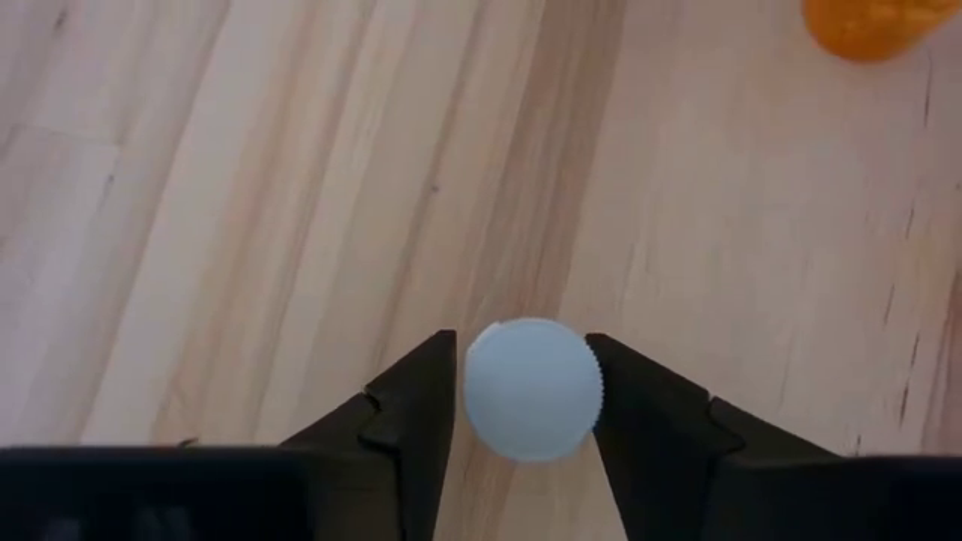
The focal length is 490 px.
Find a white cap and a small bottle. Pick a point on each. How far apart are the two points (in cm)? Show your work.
White cap: at (532, 373), depth: about 9.0 cm
Small bottle: at (866, 29), depth: about 15.1 cm
Offset in the image plane: about 14.6 cm
Depth offset = 15.1 - 9.0 = 6.1 cm
Straight-line distance = sqrt(offset in the image plane^2 + depth offset^2) = sqrt(14.6^2 + 6.1^2) = 15.8 cm
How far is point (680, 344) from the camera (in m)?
0.148
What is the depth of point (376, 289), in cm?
15.9
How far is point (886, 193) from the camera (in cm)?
15.1
